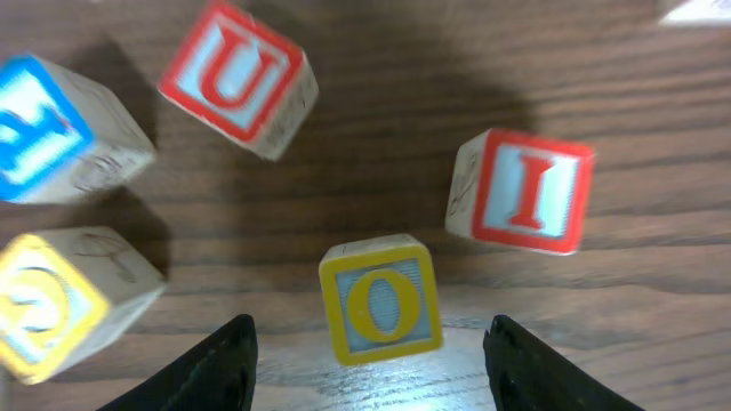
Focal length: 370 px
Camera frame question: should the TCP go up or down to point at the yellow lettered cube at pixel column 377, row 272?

up

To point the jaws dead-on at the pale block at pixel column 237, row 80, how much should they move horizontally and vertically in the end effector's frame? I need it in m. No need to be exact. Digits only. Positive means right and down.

-0.03, -0.06

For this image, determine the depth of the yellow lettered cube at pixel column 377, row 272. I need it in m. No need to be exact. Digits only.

0.10

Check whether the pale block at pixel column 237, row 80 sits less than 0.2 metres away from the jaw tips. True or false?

true

